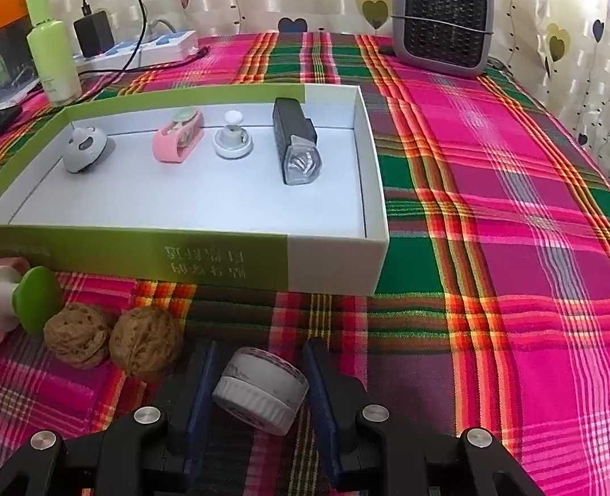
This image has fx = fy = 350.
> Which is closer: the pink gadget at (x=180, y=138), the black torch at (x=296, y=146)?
black torch
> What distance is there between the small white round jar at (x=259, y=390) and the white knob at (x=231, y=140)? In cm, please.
15.9
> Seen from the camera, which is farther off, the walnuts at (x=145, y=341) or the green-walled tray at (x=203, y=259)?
green-walled tray
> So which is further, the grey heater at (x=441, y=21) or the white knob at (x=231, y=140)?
grey heater
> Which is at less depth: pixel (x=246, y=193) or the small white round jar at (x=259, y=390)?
small white round jar at (x=259, y=390)
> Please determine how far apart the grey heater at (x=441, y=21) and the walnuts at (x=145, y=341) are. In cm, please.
39.6
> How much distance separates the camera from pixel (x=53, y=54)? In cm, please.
27.6
